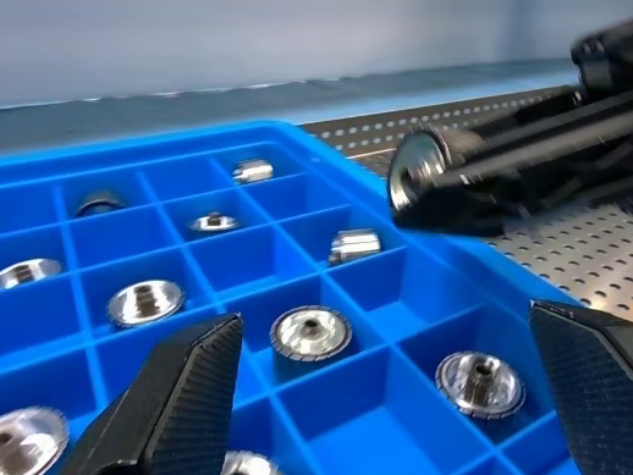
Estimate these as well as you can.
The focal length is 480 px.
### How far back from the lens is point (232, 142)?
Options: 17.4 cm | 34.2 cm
34.2 cm

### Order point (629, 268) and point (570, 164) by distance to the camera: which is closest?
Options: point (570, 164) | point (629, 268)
point (570, 164)

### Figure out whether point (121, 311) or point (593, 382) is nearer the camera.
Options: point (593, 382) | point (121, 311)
point (593, 382)

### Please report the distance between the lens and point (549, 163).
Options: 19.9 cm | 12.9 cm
12.9 cm

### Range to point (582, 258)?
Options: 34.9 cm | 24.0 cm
34.9 cm

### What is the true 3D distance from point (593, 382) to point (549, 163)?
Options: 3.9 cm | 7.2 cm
7.2 cm

